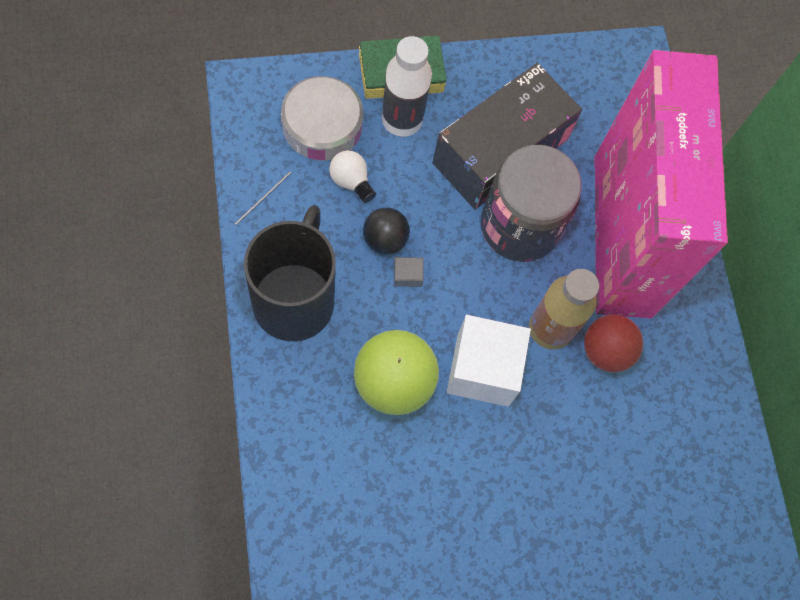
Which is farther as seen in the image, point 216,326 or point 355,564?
point 216,326

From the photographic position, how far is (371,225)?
99.6 centimetres

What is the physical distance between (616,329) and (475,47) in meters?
0.367

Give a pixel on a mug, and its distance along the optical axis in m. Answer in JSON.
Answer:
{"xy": [291, 277], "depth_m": 1.012}

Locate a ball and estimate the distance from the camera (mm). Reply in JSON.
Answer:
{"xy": [386, 231], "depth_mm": 991}

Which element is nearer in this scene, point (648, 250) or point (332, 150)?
point (648, 250)

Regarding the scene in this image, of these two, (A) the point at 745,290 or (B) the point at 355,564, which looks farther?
(A) the point at 745,290

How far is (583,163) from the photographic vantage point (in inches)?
42.62

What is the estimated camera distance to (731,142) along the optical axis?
1.486m

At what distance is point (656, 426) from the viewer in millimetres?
993

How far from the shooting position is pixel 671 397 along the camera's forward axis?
1004 millimetres

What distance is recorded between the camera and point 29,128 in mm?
1842

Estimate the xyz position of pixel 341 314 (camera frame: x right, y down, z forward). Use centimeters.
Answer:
(-5.8, 1.4, 100.8)

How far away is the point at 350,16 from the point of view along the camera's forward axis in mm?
1969

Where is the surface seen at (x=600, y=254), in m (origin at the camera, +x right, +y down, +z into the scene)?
(0.204, -0.046, 1.027)

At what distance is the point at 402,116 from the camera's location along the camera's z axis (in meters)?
1.037

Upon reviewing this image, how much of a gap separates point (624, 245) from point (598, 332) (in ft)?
0.293

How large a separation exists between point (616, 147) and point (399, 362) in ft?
1.011

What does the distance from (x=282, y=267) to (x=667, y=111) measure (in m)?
0.399
